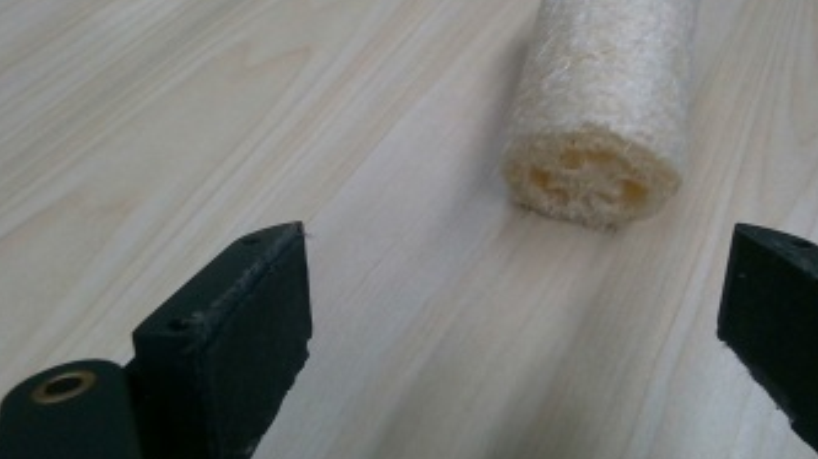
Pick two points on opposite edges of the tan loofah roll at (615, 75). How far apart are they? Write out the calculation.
True size ≈ 4.2 cm
Edges: (530, 59), (687, 89)
Apparent size = √((687 − 530)² + (89 − 59)²) = 160 px
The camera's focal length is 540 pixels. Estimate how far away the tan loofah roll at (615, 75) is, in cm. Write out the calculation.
Distance from the camera = focal length × true size / apparent size = 540 × 4.2 / 160 = 14.2 cm
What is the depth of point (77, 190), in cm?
16.3
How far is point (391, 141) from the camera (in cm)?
17.5
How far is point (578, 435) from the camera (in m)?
0.132
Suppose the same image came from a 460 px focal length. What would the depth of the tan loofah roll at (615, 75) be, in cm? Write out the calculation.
Distance from the camera = focal length × true size / apparent size = 460 × 4.2 / 160 = 12.1 cm
